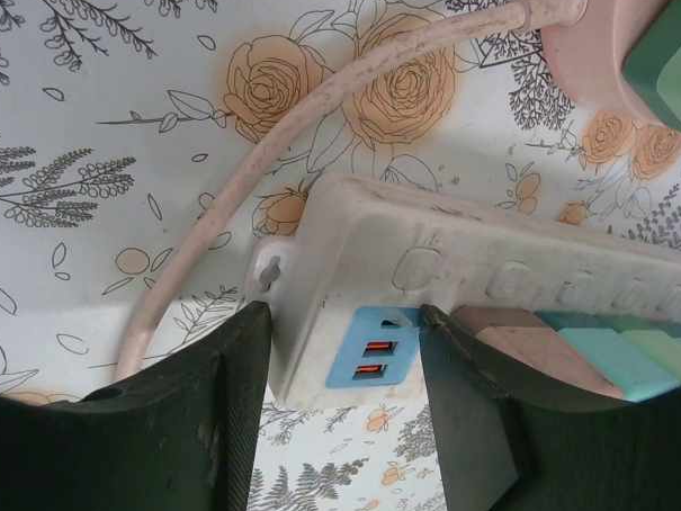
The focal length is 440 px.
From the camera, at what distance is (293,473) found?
21.8cm

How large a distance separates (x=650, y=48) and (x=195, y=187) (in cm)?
13.4

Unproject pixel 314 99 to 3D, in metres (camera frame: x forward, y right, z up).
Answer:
(0.120, -0.007, 0.043)

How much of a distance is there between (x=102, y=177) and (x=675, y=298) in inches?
10.36

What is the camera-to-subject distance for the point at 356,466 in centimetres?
23.9

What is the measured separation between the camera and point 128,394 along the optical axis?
0.235 feet

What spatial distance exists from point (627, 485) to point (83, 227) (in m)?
0.129

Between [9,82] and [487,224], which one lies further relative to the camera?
[487,224]

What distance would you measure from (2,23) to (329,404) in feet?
0.445

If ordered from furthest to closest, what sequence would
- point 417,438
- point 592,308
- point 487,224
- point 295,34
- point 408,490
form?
point 408,490, point 417,438, point 592,308, point 487,224, point 295,34

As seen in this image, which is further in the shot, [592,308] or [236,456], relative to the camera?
[592,308]

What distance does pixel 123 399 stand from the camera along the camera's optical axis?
67 mm

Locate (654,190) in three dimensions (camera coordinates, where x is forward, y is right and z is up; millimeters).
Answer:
(223, 160, 33)

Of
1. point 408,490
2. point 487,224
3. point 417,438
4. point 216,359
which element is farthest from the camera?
point 408,490

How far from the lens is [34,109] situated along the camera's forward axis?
10.2cm

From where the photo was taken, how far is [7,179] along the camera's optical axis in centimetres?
10.7

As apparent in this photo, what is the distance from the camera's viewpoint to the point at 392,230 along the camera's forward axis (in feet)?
0.409

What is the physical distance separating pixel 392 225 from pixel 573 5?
84 mm

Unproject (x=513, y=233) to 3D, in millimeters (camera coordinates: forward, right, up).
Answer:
(149, 58, 7)

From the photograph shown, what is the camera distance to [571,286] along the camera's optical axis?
0.176 meters

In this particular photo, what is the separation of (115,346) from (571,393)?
0.131m

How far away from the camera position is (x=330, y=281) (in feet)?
0.409

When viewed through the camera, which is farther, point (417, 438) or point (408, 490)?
point (408, 490)
